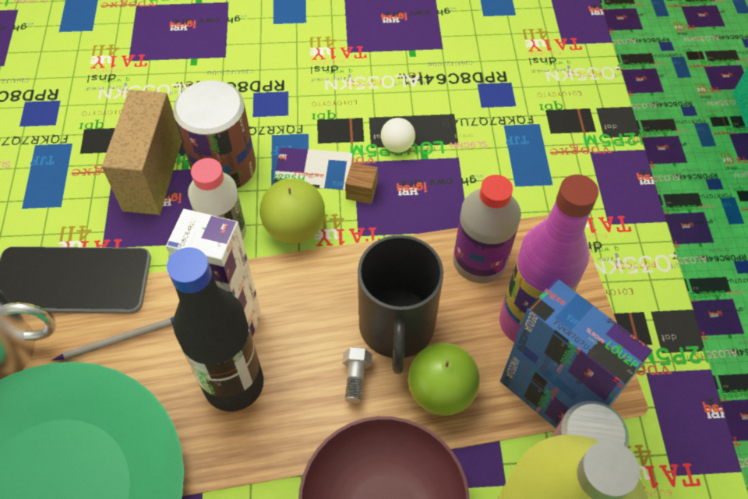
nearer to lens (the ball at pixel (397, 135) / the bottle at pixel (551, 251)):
The bottle.
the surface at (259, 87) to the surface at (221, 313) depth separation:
35.3 cm.
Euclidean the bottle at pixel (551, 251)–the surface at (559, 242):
1.3 cm.
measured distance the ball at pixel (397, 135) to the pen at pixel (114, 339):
37.7 cm.
